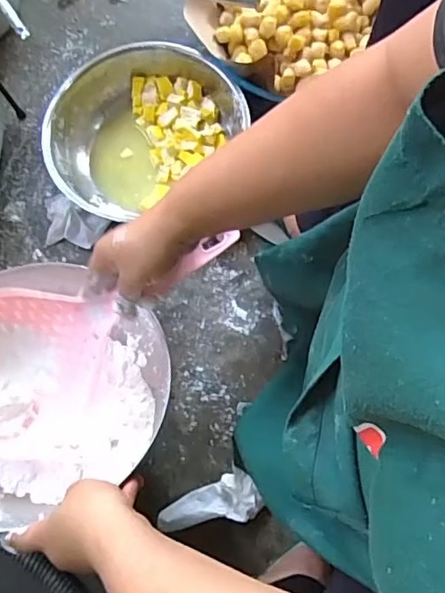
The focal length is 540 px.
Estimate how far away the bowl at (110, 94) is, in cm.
72.2
